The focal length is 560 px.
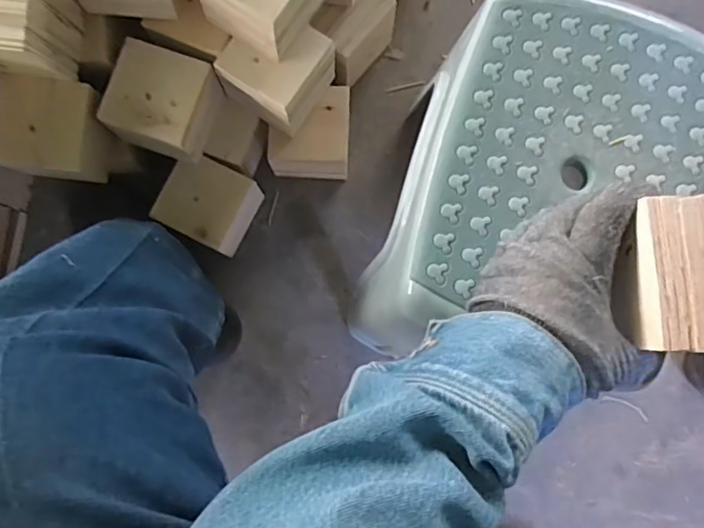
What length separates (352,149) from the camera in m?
0.744

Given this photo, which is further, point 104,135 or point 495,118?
point 104,135

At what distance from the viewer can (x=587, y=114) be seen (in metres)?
0.443

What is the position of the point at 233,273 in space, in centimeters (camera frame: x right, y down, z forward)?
(-15.4, 1.2, 73.1)

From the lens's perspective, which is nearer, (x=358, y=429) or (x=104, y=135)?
(x=358, y=429)

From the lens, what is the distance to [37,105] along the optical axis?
1.925 feet

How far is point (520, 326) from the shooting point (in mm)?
337

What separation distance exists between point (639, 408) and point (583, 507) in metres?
0.142

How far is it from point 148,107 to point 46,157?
129 millimetres

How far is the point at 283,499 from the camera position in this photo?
25.7 centimetres

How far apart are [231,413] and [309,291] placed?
182 mm

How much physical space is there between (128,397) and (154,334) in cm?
12.8

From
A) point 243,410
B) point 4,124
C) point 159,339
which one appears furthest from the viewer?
point 243,410

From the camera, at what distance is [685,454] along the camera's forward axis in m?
0.706

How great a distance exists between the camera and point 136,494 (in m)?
0.241

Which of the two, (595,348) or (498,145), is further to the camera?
(498,145)

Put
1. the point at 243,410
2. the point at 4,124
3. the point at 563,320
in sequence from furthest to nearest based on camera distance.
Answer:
the point at 243,410
the point at 4,124
the point at 563,320

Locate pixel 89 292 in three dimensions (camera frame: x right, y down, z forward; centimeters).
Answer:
(-19.8, 2.1, 42.2)

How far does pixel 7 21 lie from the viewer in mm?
508

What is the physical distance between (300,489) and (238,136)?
50.0 centimetres

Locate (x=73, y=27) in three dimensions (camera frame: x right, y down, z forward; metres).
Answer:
(-0.290, -0.246, 0.582)

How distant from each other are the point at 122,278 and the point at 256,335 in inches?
10.58

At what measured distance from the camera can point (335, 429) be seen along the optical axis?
27.5 centimetres
